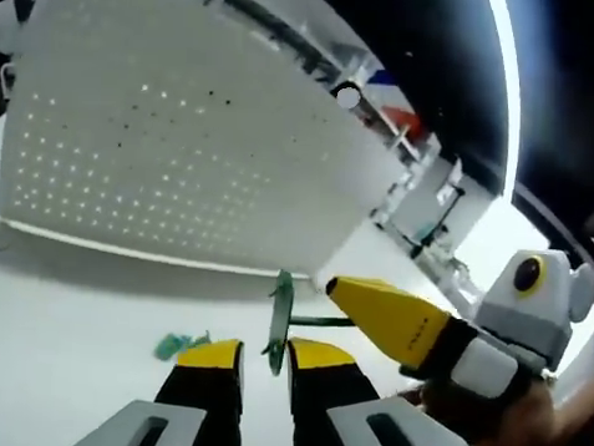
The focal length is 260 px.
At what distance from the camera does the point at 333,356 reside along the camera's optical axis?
9.0 cm

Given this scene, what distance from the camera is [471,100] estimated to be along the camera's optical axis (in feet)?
9.244

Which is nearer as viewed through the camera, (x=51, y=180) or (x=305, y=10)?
(x=51, y=180)

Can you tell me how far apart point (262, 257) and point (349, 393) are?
0.481 metres

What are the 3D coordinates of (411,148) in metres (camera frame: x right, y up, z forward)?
(1.928, 1.193, 3.990)

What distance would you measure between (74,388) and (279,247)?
17.67 inches

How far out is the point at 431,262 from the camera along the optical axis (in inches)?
121.95

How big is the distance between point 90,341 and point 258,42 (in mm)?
416

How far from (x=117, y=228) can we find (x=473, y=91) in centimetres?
388.6

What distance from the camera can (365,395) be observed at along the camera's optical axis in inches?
2.62

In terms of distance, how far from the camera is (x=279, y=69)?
0.306 m

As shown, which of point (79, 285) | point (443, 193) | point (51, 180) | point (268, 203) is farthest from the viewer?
point (443, 193)

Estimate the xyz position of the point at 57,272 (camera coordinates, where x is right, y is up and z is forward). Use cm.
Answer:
(-31.7, -7.1, 24.3)

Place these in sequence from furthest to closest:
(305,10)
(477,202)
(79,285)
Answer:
1. (477,202)
2. (305,10)
3. (79,285)

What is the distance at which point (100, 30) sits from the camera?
162 mm

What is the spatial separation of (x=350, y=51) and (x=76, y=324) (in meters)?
3.367

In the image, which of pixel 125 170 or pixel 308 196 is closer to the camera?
pixel 125 170

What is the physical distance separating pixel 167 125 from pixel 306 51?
2.814m

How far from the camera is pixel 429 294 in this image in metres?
1.434

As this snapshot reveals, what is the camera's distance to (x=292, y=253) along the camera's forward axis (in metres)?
0.585

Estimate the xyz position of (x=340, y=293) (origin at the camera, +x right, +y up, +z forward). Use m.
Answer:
(0.017, -0.027, 0.100)

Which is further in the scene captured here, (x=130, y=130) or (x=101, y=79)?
(x=130, y=130)

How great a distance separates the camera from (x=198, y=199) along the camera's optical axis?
0.374 metres
